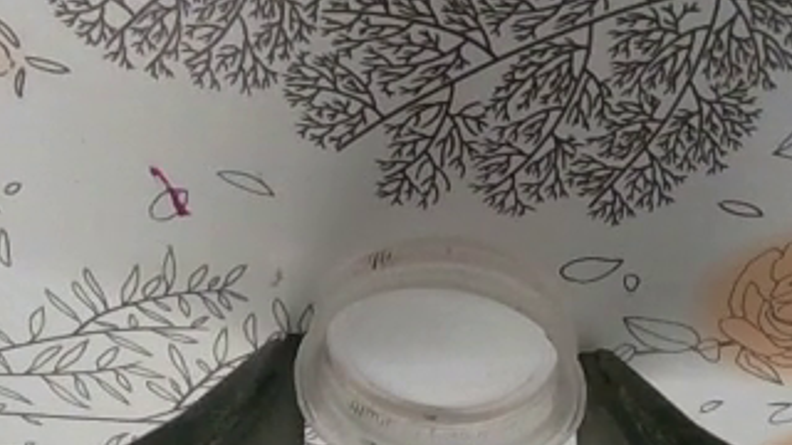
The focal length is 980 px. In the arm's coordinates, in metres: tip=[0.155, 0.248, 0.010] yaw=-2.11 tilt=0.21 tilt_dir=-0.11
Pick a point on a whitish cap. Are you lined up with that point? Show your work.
Whitish cap: pixel (441, 367)
Spot straight below the gripper: (439, 361)
Gap right in the image: about 0.001 m
Gap up in the image: about -0.001 m
Image right, in the arm's axes = (cos(yaw), sin(yaw)) = (cos(-2.11), sin(-2.11)) = (-0.513, -0.858)
Image up, in the arm's axes = (-sin(yaw), cos(yaw)) = (0.858, -0.513)
Move = gap right * image right + gap up * image up = 0.001 * (-0.513, -0.858) + (-0.001) * (0.858, -0.513) = (-0.001, 0.000) m
Target = tip + move = (0.155, 0.248) + (-0.001, 0.000) = (0.154, 0.248) m
Length of the move = sqrt((-0.001)^2 + 0.000^2) = 0.001 m
Lined up (within 0.02 m)? 0.001 < 0.02, so yes
